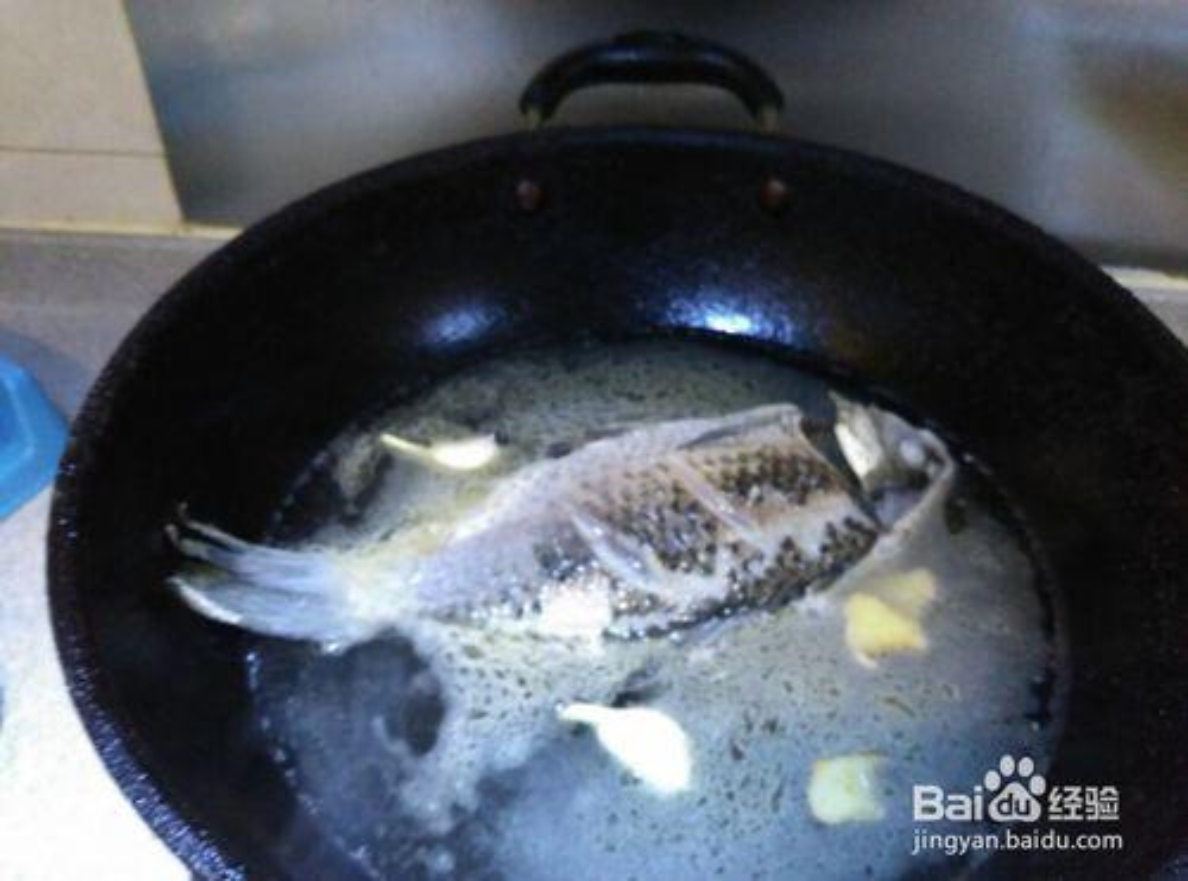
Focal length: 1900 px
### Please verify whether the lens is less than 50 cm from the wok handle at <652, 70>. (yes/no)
no

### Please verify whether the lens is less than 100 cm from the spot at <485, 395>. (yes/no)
yes

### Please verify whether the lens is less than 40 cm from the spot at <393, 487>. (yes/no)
no

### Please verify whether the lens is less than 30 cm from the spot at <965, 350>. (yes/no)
no

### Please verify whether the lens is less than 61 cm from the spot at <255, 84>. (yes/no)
no

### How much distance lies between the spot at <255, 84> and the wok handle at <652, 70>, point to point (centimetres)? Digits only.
18.8

